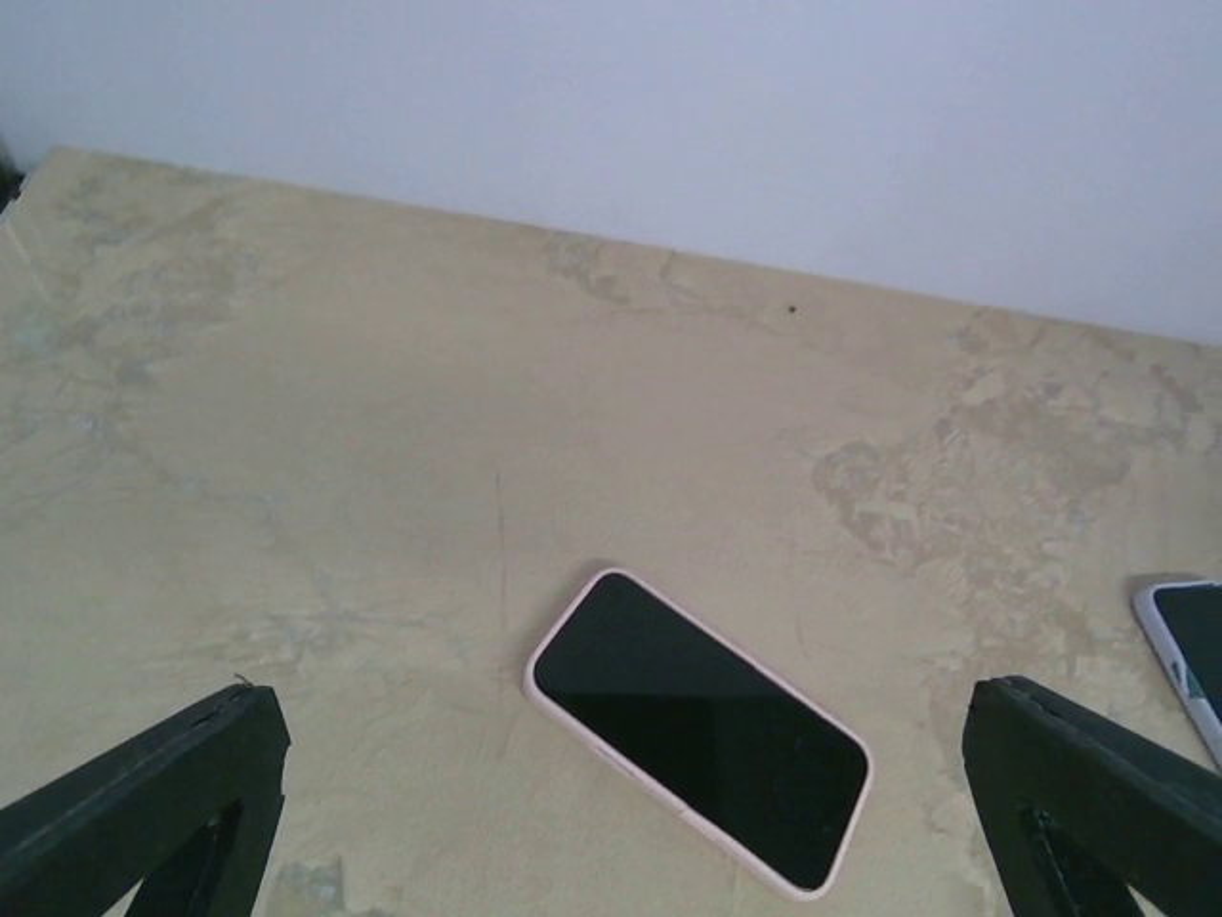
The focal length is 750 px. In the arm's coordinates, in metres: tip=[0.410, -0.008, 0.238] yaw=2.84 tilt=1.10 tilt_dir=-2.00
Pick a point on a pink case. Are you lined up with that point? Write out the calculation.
Pink case: at (537, 696)
Where the gripper would land, going straight down: (475, 909)
Offset right in the image ~ 0.016 m
Offset up in the image ~ 0.076 m
Image right, in the arm's axes = (cos(yaw), sin(yaw)) = (cos(2.84), sin(2.84)) = (-0.955, 0.297)
Image up, in the arm's axes = (-sin(yaw), cos(yaw)) = (-0.297, -0.955)
Move = offset right * image right + offset up * image up = 0.016 * (-0.955, 0.297) + 0.076 * (-0.297, -0.955) = (-0.038, -0.068) m
New position = tip + move = (0.410, -0.008) + (-0.038, -0.068) = (0.372, -0.076) m
Distance to move = sqrt((-0.038)**2 + (-0.068)**2) = 0.078 m
Lined up (within 0.02 m)? 0.078 >= 0.02, so no
